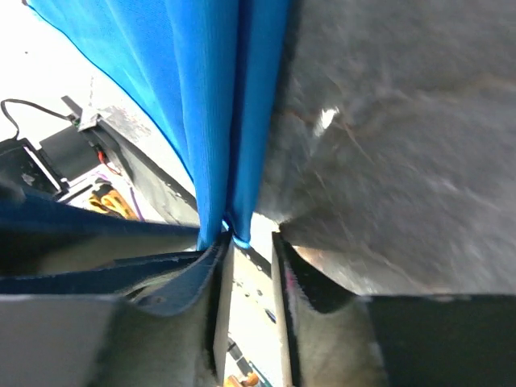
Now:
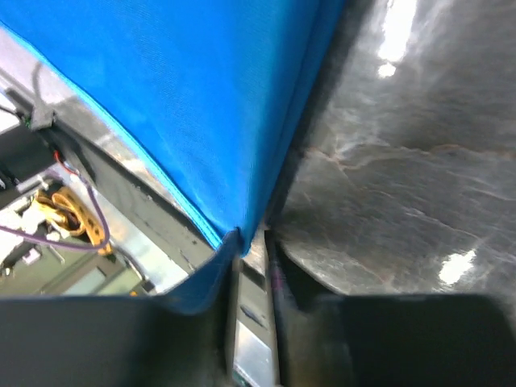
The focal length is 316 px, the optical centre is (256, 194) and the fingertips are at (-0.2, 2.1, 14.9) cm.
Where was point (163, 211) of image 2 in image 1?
[190, 208]
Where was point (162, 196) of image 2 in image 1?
[189, 192]
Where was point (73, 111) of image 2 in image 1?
[111, 111]
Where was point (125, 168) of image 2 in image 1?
[156, 164]
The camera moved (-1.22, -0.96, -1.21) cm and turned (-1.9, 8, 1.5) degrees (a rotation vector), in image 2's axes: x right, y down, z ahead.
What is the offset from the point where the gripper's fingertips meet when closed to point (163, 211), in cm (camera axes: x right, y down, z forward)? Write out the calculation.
In image 1: (190, 208)
Lens distortion: small
Without the rotation = (190, 208) rotated by (1.9, -8, -1.5) degrees = (143, 200)
Disparity in x = 143 - 163 = -20 px
Pixels from centre = 143 - 256 = -113 px
Depth = (focal length * move right - pixels from centre * move ahead) / disparity = (316 * (-1.22) - (-113) * (-1.21)) / (-20) = (-385.52 - 136.73) / (-20) = -522.25 / (-20) = 26.1 cm
Right of the camera = (x - centre x) * depth / focal length = (163 - 256) * 26.1 / 316 = -7.7 cm
Down from the camera = (y - centre y) * depth / focal length = (211 - 194) * 26.1 / 316 = 1.4 cm
From the fingertips = (right, down, depth) - fingertips = (-7.7, 1.4, 26.1) - (-0.2, 2.1, 14.9) = (-7.5, -0.7, 11.2) cm
Between the fingers? no
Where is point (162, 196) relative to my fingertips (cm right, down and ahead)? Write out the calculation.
In image 1: (189, 192)
Lens distortion: small
Without the rotation = (189, 192) rotated by (1.9, -8, -1.5) degrees = (141, 184)
Disparity in x = 141 - 162 = -21 px
Pixels from centre = 141 - 256 = -115 px
Depth = (focal length * move right - pixels from centre * move ahead) / disparity = (316 * (-1.22) - (-115) * (-1.21)) / (-21) = (-385.52 - 139.15) / (-21) = -524.67 / (-21) = 25.0 cm
Right of the camera = (x - centre x) * depth / focal length = (162 - 256) * 25.0 / 316 = -7.4 cm
Down from the camera = (y - centre y) * depth / focal length = (196 - 194) * 25.0 / 316 = 0.2 cm
From the fingertips = (right, down, depth) - fingertips = (-7.4, 0.2, 25.0) - (-0.2, 2.1, 14.9) = (-7.2, -1.9, 10.1) cm
Between the fingers? no
